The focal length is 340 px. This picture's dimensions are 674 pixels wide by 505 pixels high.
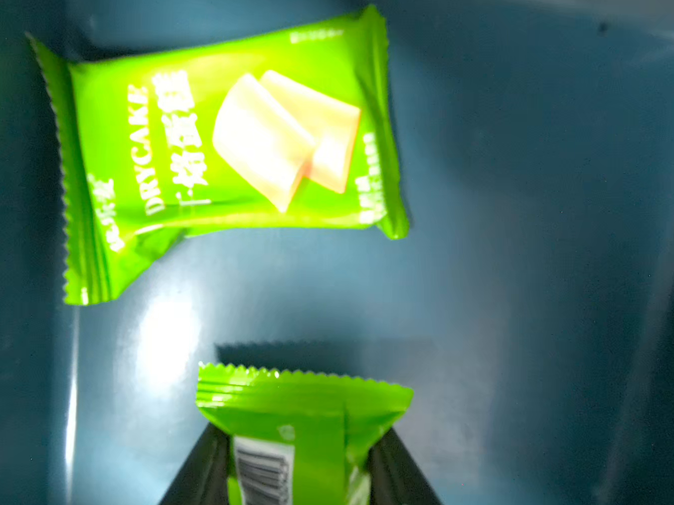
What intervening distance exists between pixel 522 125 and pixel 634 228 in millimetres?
44

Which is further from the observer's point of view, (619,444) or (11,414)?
(619,444)

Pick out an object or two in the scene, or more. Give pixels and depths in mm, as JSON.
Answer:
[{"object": "drawer", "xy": [535, 210], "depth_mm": 104}, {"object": "barcode packet", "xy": [294, 444], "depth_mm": 70}, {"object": "barcode-up packet", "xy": [289, 474], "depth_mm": 70}]

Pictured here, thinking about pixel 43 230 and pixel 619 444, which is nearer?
pixel 43 230

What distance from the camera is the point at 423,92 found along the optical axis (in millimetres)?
94

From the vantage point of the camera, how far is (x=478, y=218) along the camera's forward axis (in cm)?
10.2

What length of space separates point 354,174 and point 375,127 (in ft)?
0.039

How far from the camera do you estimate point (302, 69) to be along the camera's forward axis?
76 mm

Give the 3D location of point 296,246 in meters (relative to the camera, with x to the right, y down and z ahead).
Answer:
(-0.012, -0.002, 0.092)

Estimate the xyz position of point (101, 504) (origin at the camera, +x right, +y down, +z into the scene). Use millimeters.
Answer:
(-68, 67, 88)

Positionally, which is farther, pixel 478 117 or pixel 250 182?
pixel 478 117

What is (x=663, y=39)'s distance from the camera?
0.349 ft

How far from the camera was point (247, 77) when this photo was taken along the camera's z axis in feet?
0.238

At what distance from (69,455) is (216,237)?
0.071 meters

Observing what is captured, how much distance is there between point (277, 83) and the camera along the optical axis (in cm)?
7.4

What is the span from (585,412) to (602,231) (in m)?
0.051

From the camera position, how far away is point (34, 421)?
0.254ft

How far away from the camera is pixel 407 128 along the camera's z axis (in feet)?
0.311
